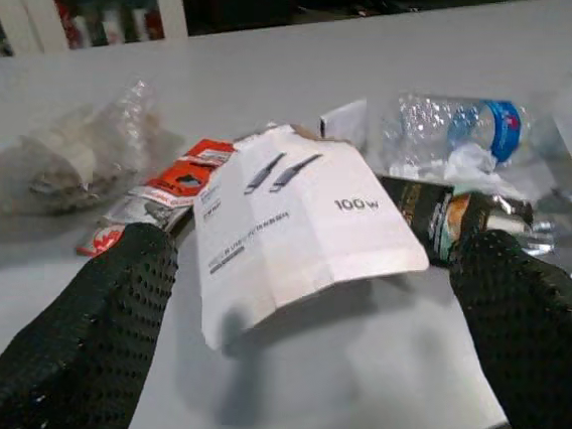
foreground pick, the white paper packet at <300, 220> vs the dark wrapper at <447, 216>: the white paper packet
foreground pick, pixel <451, 427> vs pixel <120, 101>: pixel <451, 427>
foreground pick, pixel <57, 257> vs pixel <400, 337>: pixel <400, 337>
foreground pick, pixel <301, 373> vs pixel <18, 282>: pixel <301, 373>
